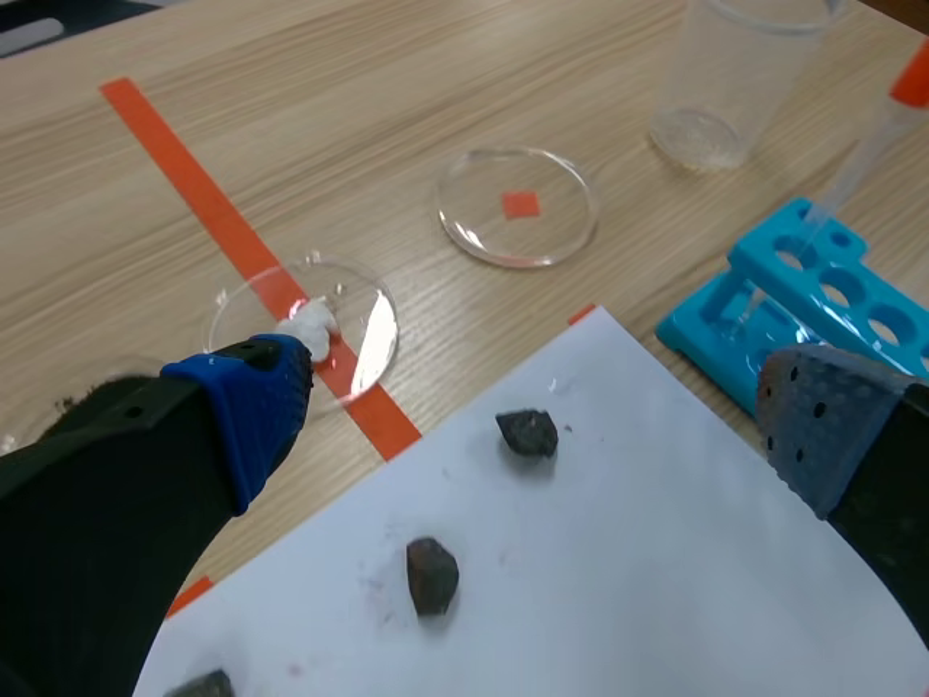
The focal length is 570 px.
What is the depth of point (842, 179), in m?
0.208
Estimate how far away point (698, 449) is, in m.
0.262
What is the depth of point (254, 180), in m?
0.332
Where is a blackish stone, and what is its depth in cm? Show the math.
Location: (430, 562)
Edges: (432, 539), (432, 614)
Size in the image = 614 - 539 = 75 px
Real size ≈ 2.7 cm
Distance = focal length × real size / size in the image = 570 × 2.7 / 75 = 20.5 cm
